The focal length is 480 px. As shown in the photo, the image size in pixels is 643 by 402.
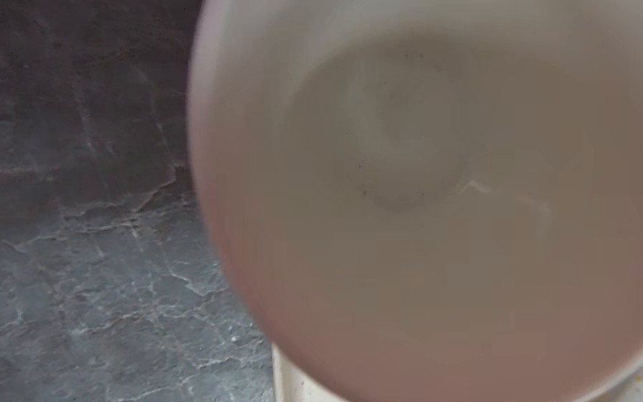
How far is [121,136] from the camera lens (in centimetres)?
17.2

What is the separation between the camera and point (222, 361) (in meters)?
0.180

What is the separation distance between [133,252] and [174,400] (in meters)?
0.052

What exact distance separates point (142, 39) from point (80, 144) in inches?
1.46

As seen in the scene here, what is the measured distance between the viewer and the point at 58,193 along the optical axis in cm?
17.5

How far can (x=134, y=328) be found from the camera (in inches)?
7.06

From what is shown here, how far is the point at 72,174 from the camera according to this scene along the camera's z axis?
0.174 metres

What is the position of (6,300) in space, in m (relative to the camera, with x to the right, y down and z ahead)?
(-0.099, 0.031, 0.180)

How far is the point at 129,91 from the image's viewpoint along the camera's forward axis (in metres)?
0.170

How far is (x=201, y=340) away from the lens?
0.179 metres

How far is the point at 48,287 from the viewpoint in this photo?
7.03 inches

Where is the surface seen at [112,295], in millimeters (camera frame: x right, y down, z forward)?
(-68, 31, 178)

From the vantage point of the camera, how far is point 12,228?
0.177m

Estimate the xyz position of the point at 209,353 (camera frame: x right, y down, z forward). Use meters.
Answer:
(-0.038, 0.051, 0.179)
